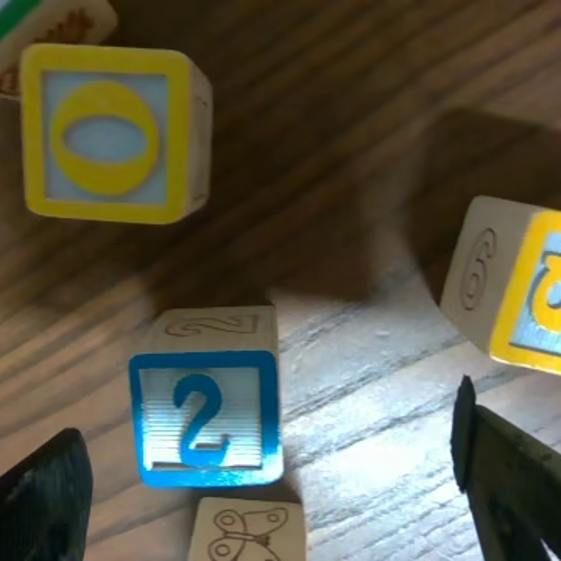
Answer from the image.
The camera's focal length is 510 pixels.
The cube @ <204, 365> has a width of 3 centimeters.
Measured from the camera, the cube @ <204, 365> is 10 centimeters away.
